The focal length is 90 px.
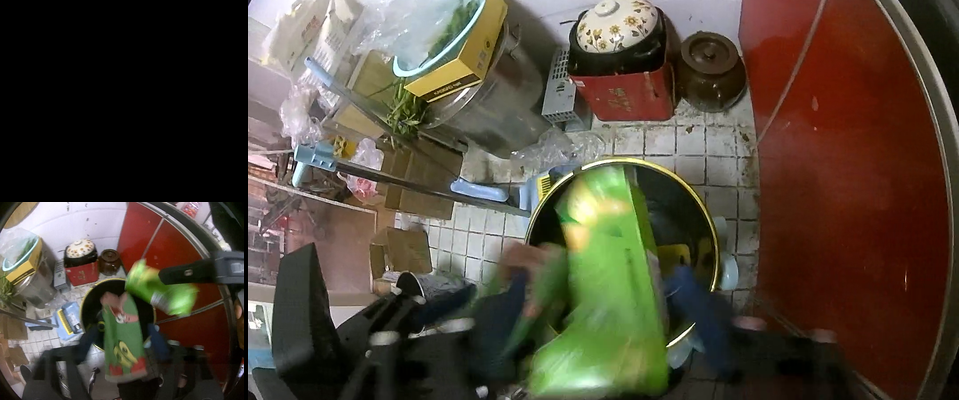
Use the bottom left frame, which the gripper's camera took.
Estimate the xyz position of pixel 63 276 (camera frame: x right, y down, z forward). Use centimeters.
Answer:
(-48.3, -19.8, 63.9)

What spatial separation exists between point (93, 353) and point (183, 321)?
67.2 centimetres

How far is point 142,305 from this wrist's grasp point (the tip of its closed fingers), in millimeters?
242

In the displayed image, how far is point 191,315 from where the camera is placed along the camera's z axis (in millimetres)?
306

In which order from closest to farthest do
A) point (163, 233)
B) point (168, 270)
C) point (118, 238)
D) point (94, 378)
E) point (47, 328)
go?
point (168, 270)
point (163, 233)
point (94, 378)
point (47, 328)
point (118, 238)

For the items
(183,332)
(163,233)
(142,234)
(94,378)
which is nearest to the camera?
(163,233)

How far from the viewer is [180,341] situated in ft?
1.260

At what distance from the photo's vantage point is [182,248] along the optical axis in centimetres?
25.6

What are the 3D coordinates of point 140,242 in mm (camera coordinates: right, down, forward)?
(109, -356, 485)

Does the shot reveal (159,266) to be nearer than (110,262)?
Yes

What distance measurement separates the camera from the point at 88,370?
575 mm

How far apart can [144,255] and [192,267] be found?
49.7 cm

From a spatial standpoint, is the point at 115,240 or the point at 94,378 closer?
the point at 94,378

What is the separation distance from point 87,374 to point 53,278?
849 millimetres

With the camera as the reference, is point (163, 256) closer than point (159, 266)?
Yes

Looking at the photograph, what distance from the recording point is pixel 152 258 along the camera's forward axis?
442mm

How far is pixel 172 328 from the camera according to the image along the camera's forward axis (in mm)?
436

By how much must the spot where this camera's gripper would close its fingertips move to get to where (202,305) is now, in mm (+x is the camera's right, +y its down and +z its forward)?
(289, -18, 116)

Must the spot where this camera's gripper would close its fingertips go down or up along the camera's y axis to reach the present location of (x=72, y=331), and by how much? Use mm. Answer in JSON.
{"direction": "down", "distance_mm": 197}

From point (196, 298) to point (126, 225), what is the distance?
2.215 feet

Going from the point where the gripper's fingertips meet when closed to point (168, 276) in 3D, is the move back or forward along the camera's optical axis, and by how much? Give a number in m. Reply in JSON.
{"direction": "back", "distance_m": 0.043}

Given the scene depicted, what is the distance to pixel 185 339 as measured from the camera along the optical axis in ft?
1.145

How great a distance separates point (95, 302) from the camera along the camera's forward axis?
380 mm

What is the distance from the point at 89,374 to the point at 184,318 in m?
0.785

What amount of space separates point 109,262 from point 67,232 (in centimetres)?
44.2

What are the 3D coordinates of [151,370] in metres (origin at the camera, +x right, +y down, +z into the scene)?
(0.270, 0.638, 0.656)

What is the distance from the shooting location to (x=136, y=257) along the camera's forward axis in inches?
22.71
